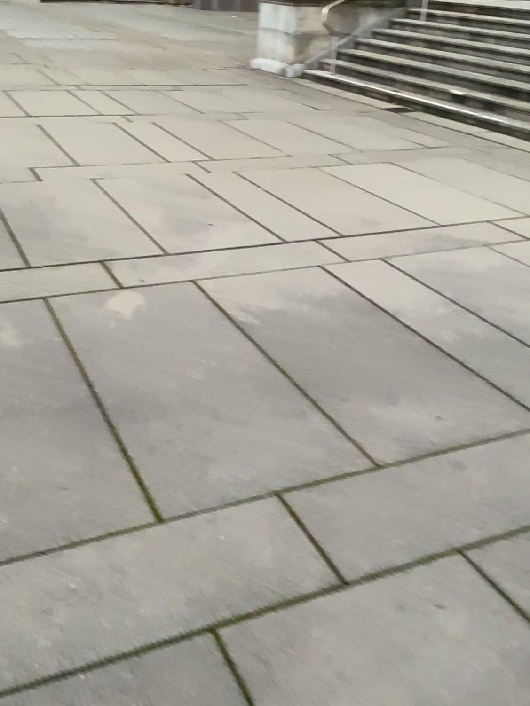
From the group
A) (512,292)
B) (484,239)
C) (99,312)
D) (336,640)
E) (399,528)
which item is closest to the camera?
(336,640)

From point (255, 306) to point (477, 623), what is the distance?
6.40 feet

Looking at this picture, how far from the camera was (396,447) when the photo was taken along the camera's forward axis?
2554 mm

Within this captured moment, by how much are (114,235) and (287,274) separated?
1.08 meters

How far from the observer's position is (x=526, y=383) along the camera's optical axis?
301cm

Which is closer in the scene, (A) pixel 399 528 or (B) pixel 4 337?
(A) pixel 399 528

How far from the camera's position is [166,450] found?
244cm

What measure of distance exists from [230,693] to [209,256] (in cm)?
274

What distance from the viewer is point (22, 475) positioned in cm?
227

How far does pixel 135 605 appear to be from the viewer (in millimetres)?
1842

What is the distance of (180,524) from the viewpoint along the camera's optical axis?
2123 mm

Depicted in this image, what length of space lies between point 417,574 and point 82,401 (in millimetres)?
1315

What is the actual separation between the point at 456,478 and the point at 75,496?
3.88 feet

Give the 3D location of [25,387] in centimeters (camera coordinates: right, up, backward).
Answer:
(-88, -13, -274)

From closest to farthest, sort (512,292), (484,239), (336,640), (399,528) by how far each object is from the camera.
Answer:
(336,640) → (399,528) → (512,292) → (484,239)

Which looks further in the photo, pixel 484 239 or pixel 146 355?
pixel 484 239

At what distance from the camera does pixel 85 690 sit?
1.63 metres

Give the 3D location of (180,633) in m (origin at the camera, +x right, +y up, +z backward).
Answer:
(-0.20, -0.66, -1.78)

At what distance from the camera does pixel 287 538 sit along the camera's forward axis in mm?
2099

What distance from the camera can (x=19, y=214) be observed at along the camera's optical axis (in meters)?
4.47

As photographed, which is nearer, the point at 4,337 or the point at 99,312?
the point at 4,337

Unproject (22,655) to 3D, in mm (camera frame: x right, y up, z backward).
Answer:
(-544, -677, -1689)

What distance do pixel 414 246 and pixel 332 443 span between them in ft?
7.22
